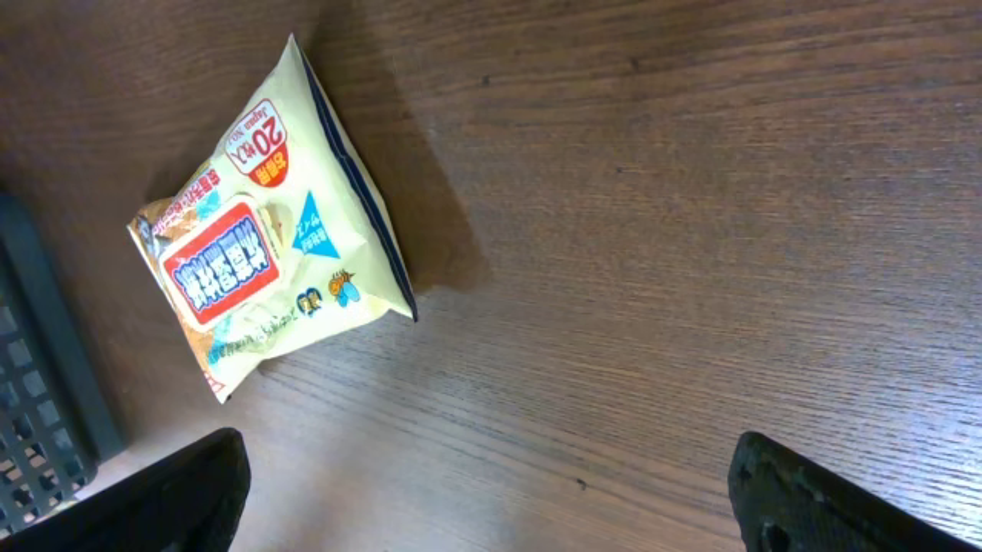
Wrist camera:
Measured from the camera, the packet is 24.6 cm away.
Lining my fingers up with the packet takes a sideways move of 11.0 cm to the left.
